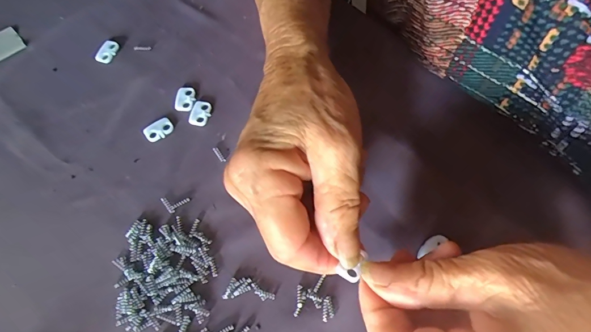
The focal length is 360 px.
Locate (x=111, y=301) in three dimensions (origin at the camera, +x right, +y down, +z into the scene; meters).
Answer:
(-0.104, 0.076, 0.203)

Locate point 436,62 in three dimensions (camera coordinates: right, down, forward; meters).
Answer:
(0.096, -0.071, 0.246)

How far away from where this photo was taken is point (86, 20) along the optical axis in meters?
0.27

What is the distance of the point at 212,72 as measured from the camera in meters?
0.26

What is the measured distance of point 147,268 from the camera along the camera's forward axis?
20.9 cm

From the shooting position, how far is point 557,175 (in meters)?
0.23

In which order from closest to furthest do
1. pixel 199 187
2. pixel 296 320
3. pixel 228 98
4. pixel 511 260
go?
1. pixel 511 260
2. pixel 296 320
3. pixel 199 187
4. pixel 228 98

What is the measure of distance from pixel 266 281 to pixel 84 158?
0.468 feet

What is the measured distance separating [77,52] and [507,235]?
12.43 inches

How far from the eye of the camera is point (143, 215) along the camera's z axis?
0.728ft

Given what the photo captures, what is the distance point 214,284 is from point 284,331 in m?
0.05

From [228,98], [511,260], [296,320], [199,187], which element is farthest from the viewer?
[228,98]

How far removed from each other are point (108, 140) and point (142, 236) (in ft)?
0.24

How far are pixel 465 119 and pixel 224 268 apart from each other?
186 mm

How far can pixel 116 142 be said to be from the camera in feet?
0.79

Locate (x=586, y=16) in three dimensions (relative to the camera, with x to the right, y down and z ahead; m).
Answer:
(0.132, -0.068, 0.163)

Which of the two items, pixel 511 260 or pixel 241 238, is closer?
pixel 511 260

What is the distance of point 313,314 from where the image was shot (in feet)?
0.66

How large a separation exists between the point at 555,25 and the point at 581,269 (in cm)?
11.4

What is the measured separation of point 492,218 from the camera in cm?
21.7

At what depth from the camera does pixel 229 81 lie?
26.0 cm

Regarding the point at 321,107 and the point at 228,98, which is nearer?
the point at 321,107

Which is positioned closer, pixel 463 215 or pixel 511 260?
pixel 511 260
